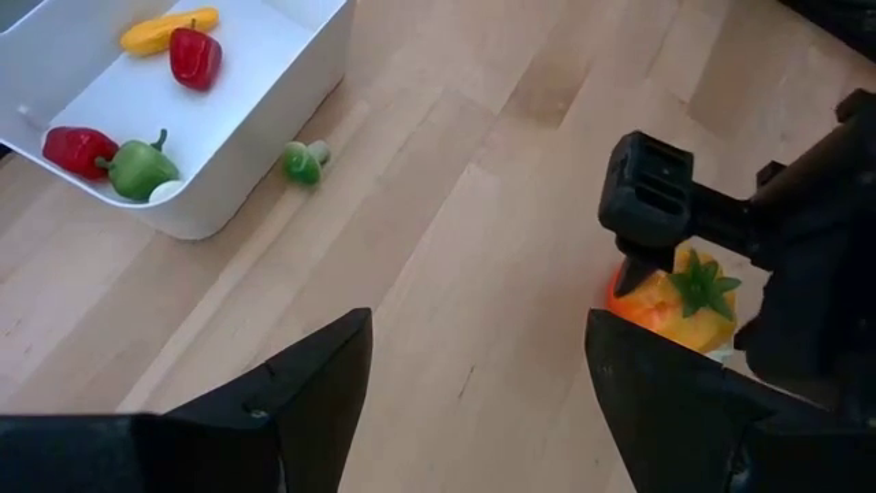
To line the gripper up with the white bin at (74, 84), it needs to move 243 millimetres to the left.
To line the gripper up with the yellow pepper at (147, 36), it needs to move 204 millimetres to the left.
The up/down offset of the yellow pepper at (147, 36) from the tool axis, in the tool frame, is 90 millimetres up.
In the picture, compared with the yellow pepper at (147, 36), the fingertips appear lower.
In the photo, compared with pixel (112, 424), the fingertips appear higher.
